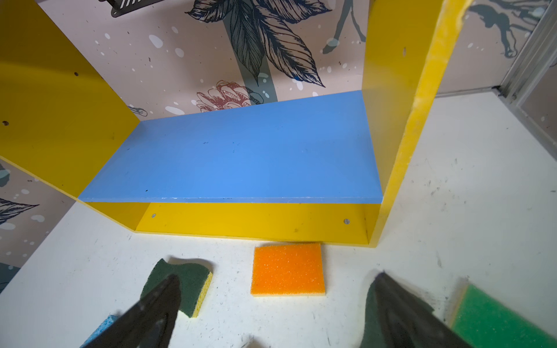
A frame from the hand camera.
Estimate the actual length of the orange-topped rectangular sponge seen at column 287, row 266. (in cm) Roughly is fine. In the real world, the longest dimension of the orange-topped rectangular sponge seen at column 287, row 266 is about 11 cm.
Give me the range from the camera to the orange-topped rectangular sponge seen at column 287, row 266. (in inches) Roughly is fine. The distance from the camera to the orange-topped rectangular sponge seen at column 287, row 266 is 12 in.
